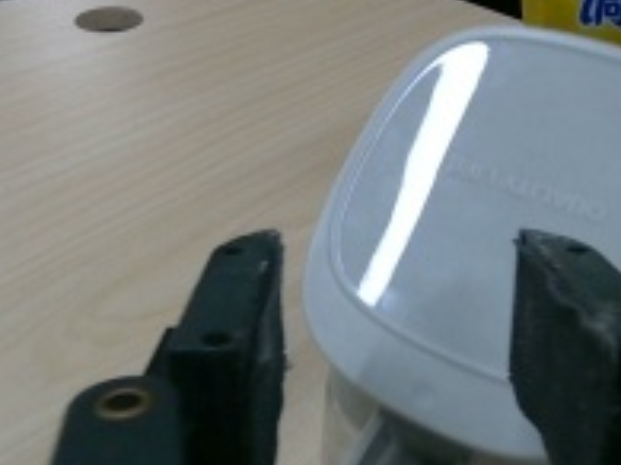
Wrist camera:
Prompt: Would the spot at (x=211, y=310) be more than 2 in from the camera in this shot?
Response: yes

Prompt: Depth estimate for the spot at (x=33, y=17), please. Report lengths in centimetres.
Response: roughly 50.1 cm

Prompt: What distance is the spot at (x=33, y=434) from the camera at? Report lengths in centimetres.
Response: roughly 23.9 cm

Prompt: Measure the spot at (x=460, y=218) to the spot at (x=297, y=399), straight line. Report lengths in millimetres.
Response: roughly 127 mm

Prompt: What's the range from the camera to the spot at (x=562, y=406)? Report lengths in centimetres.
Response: roughly 8.1 cm

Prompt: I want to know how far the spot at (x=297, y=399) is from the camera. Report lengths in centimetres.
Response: roughly 25.7 cm

